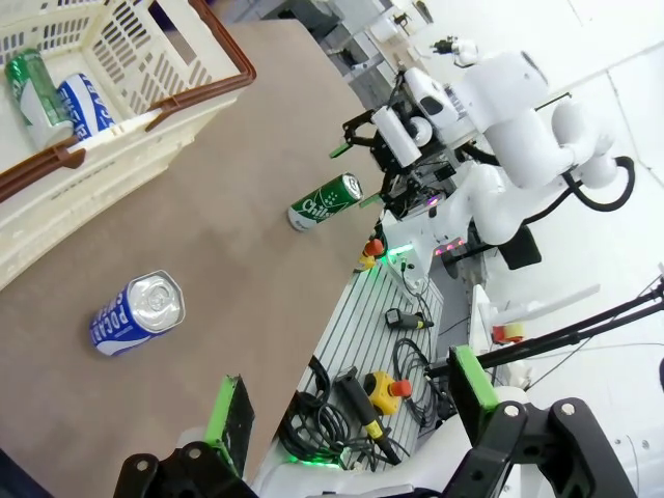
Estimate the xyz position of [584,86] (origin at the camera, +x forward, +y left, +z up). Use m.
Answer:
(3.566, -3.034, 2.268)

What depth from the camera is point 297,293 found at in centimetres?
61.0

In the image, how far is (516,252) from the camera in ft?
11.195

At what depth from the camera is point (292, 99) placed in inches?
32.44

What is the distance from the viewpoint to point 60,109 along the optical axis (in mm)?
313

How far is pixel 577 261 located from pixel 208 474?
4234 millimetres

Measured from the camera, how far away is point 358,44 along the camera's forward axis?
12.957 ft

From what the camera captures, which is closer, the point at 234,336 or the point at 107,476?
the point at 107,476

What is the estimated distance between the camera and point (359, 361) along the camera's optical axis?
0.884 m

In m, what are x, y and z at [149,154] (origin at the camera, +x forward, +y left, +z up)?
(0.336, 0.194, 0.117)

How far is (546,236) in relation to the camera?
4147mm

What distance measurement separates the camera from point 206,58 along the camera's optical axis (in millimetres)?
358

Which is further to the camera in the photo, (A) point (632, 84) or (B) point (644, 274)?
(A) point (632, 84)

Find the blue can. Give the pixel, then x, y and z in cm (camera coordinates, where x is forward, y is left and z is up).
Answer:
(135, 310), at (25.8, 15.8, -3.2)

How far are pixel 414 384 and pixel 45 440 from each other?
94.0cm

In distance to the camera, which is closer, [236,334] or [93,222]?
[93,222]

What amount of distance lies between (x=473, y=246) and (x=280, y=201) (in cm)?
370.3

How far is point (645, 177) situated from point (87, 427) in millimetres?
5165
